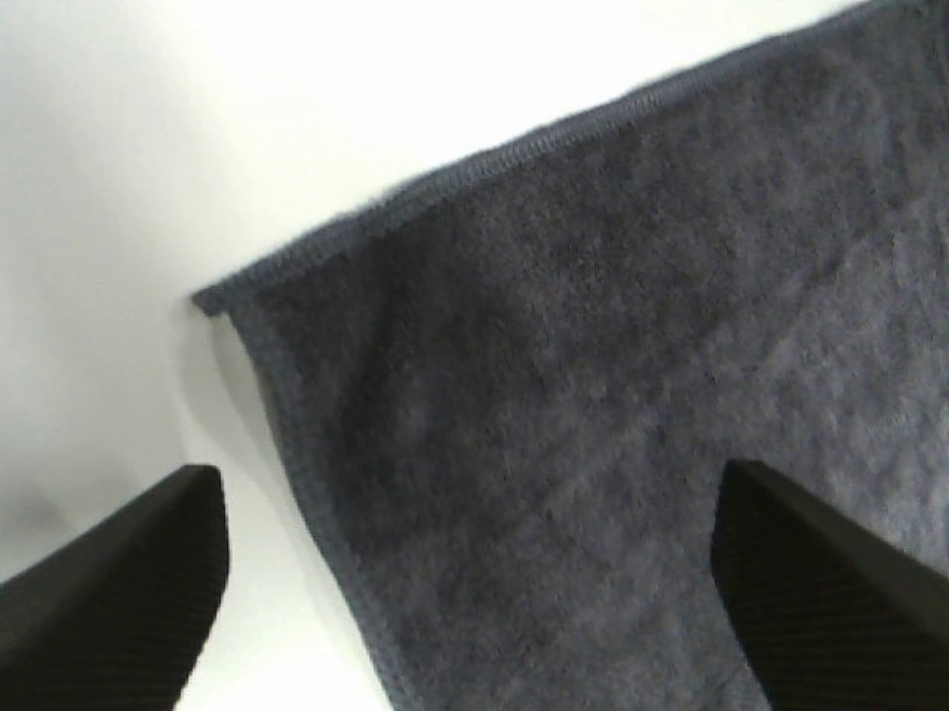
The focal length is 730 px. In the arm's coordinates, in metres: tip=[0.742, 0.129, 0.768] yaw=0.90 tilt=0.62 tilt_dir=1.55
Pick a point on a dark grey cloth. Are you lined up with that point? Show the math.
Dark grey cloth: at (519, 362)
Spot straight below the gripper: (380, 472)
Gap right in the image ≈ 0.036 m
Gap up in the image ≈ 0.022 m
Image right, in the arm's axes = (cos(yaw), sin(yaw)) = (cos(0.90), sin(0.90)) = (0.622, 0.783)
Image up, in the arm's axes = (-sin(yaw), cos(yaw)) = (-0.783, 0.622)
Move = gap right × image right + gap up × image up = 0.036 × (0.622, 0.783) + 0.022 × (-0.783, 0.622) = (0.005, 0.042) m
New position = tip + move = (0.742, 0.129) + (0.005, 0.042) = (0.747, 0.171) m
Length of the move = √(0.005² + 0.042²) = 0.042 m
Lined up (within 0.02 m)? 0.042 ≥ 0.02, so no
